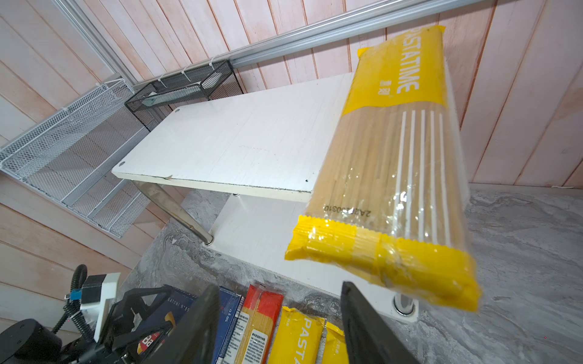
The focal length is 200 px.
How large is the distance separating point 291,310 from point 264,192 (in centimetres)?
32.9

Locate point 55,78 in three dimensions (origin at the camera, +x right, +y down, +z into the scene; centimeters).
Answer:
(-62.0, -26.5, 56.8)

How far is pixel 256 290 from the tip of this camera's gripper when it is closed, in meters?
0.422

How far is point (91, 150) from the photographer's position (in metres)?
0.644

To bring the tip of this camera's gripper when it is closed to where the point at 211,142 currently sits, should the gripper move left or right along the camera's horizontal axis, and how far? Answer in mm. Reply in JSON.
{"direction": "left", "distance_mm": 95}

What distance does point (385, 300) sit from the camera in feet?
1.108

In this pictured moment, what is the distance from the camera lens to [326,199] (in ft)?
0.430

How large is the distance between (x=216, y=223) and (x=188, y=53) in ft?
1.488

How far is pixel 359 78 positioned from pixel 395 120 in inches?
3.41

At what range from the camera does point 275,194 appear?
196 millimetres

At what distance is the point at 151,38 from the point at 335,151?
67.0 centimetres

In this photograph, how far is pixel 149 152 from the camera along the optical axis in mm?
365

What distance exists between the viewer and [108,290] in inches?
13.08

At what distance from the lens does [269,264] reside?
1.492ft

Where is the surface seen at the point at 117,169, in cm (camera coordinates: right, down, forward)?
(-29.2, -1.5, 37.3)

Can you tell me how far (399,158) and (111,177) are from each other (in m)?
0.834

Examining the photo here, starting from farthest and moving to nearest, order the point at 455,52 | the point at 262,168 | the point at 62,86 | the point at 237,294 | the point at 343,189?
the point at 62,86
the point at 237,294
the point at 455,52
the point at 262,168
the point at 343,189

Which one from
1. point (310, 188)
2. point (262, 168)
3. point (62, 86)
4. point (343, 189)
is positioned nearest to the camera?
point (343, 189)

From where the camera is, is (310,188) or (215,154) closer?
(310,188)

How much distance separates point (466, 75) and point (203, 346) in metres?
0.516

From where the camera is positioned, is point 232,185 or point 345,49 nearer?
point 232,185

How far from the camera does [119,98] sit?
586mm

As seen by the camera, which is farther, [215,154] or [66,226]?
[66,226]

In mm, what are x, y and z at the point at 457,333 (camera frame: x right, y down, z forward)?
(295, 237, 331)

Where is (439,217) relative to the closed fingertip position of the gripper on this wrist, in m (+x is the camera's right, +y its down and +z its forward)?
(0.082, -0.032, 0.007)

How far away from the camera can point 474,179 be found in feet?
1.591

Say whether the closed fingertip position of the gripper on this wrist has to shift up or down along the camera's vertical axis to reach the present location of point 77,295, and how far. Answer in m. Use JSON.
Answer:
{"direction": "down", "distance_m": 0.125}
